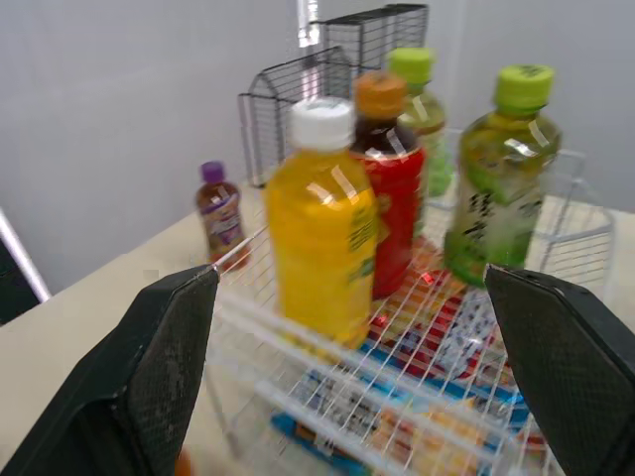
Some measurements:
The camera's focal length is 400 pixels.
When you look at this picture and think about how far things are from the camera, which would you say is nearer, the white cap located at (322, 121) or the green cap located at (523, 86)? The white cap.
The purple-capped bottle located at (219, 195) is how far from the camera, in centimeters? 50.5 centimeters.
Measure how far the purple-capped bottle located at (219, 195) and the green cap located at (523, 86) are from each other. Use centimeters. 37.7 centimeters.
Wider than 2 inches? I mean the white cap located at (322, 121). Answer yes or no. No.
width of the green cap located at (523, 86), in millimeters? 28 millimeters.
